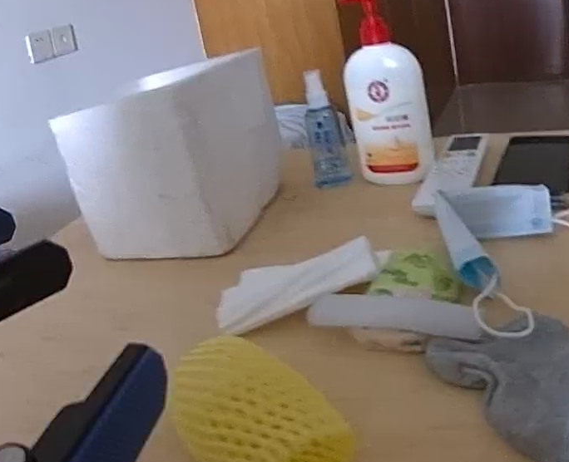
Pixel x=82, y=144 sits 46.6 cm from the camera.
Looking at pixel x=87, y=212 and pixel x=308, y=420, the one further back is pixel x=87, y=212.
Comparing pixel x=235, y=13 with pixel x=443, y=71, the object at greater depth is pixel x=443, y=71.
